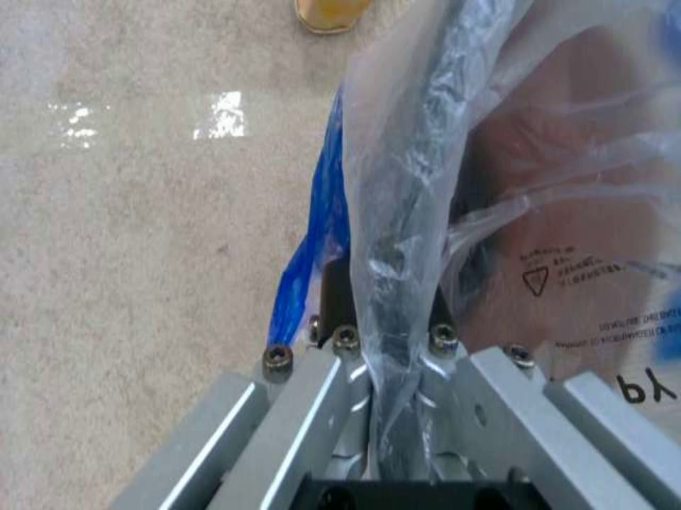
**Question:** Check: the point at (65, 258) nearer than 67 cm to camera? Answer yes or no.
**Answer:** Yes.

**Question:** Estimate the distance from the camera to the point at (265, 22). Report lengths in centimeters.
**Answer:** Around 44.7 cm.

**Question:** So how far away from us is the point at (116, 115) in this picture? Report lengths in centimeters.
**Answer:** Around 42.9 cm.

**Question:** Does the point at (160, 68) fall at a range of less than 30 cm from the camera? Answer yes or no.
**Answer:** No.

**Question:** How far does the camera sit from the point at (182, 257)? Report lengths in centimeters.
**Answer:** Around 43.8 cm.

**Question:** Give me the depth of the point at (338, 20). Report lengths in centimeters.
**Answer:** Around 43.1 cm.

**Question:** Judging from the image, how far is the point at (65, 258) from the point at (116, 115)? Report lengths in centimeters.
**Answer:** Around 14.8 cm.

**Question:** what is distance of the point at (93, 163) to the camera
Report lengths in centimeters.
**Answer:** Around 42.6 cm.

